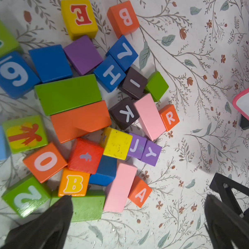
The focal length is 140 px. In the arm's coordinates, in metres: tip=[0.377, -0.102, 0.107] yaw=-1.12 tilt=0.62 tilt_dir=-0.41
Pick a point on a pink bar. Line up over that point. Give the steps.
Pink bar: at (119, 187)
Spot straight below the gripper: (107, 161)
Error right in the picture ≈ 0.015 m
Error up in the picture ≈ -0.036 m
Picture right, in the arm's axes = (cos(yaw), sin(yaw)) = (cos(-1.12), sin(-1.12)) = (0.436, -0.900)
Picture up, in the arm's axes = (-sin(yaw), cos(yaw)) = (0.900, 0.436)
Move = error right × picture right + error up × picture up = 0.015 × (0.436, -0.900) + (-0.036) × (0.900, 0.436) = (-0.026, -0.029) m
Target = tip + move = (0.377, -0.102) + (-0.026, -0.029) = (0.351, -0.131) m
Distance to move = √((-0.026)² + (-0.029)²) = 0.039 m
Already lined up (within 0.02 m)? 0.039 ≥ 0.02, so no
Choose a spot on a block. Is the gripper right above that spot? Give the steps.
Block: at (140, 191)
Spot straight below the gripper: (107, 161)
Error right in the picture ≈ 0.046 m
Error up in the picture ≈ -0.051 m
Picture right, in the arm's axes = (cos(yaw), sin(yaw)) = (cos(-1.12), sin(-1.12)) = (0.436, -0.900)
Picture up, in the arm's axes = (-sin(yaw), cos(yaw)) = (0.900, 0.436)
Move = error right × picture right + error up × picture up = 0.046 × (0.436, -0.900) + (-0.051) × (0.900, 0.436) = (-0.026, -0.064) m
Target = tip + move = (0.377, -0.102) + (-0.026, -0.064) = (0.351, -0.166) m
Distance to move = √((-0.026)² + (-0.064)²) = 0.069 m
Lined up (within 0.02 m)? 0.069 ≥ 0.02, so no
